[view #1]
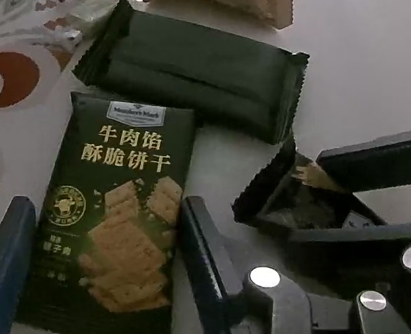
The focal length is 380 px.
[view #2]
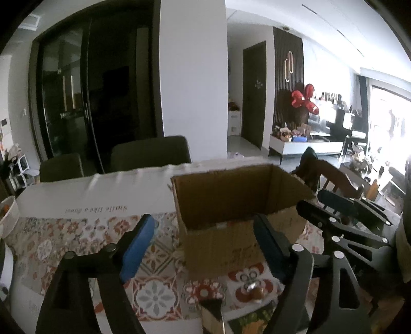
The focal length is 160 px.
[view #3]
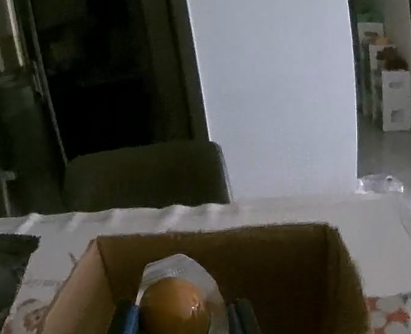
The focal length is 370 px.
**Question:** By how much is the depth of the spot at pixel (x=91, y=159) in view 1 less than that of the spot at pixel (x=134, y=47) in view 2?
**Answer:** 35.7 inches.

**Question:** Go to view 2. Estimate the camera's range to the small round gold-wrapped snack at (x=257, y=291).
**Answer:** Approx. 8.3 inches.

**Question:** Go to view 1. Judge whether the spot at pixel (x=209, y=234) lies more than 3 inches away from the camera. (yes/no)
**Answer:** Yes.

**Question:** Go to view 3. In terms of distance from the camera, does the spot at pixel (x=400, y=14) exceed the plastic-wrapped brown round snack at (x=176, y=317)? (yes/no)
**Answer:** Yes.

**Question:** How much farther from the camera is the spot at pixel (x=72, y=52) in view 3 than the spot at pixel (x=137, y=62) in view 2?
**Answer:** 18.9 inches.

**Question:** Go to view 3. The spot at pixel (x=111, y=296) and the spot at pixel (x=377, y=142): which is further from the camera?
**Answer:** The spot at pixel (x=377, y=142).

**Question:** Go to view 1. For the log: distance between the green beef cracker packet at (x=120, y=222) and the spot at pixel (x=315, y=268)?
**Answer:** Approx. 2.6 inches.

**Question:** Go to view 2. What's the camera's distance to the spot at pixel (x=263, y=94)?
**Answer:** Approx. 97.5 inches.

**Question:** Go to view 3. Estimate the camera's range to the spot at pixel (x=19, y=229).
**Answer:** Approx. 30.0 inches.

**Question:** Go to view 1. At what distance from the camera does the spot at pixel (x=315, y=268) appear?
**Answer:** Approx. 4.6 inches.

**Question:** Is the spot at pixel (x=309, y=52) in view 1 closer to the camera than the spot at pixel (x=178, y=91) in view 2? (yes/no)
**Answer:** Yes.

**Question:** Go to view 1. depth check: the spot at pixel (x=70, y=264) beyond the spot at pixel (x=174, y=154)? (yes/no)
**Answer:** No.

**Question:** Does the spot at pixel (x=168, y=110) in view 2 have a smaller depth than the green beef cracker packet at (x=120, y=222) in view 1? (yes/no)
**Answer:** No.

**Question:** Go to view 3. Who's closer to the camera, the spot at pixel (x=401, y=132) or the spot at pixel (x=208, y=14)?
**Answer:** The spot at pixel (x=208, y=14).

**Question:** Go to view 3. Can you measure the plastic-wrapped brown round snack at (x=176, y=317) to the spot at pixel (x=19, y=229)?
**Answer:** Approx. 30.6 inches.

